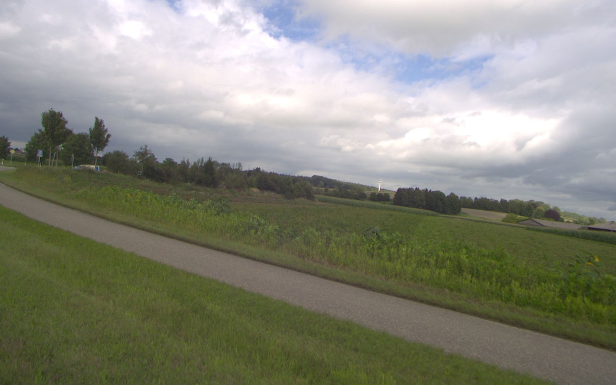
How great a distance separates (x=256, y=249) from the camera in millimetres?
9722

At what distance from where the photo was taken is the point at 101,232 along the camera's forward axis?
9.68 m

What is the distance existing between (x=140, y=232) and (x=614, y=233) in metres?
94.8

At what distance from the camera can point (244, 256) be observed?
9057 mm

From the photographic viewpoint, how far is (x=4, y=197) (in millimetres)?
15028

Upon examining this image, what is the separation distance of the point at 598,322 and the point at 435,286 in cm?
275

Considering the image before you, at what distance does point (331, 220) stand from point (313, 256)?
862 inches

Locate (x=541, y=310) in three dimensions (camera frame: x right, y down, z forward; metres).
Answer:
(4.44, 2.15, 7.11)

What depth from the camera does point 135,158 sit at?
57.3 meters

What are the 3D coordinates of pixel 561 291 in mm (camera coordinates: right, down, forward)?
(5010, 1890, 7422)

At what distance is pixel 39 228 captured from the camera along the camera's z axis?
27.6 feet

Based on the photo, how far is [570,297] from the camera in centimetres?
788

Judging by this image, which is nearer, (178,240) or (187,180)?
(178,240)

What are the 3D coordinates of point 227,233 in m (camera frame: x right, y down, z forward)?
(-2.56, 1.27, 11.58)

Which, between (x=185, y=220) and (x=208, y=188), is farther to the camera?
(x=208, y=188)

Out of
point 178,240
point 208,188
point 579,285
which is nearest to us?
point 579,285

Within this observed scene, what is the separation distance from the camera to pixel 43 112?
1659 inches

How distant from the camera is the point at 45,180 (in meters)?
24.5

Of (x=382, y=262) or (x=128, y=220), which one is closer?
(x=382, y=262)

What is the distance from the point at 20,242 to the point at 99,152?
49.7m

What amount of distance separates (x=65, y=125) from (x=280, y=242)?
1718 inches

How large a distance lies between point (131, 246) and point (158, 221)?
4.75 m

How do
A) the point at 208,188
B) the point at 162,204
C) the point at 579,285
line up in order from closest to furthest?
1. the point at 579,285
2. the point at 162,204
3. the point at 208,188
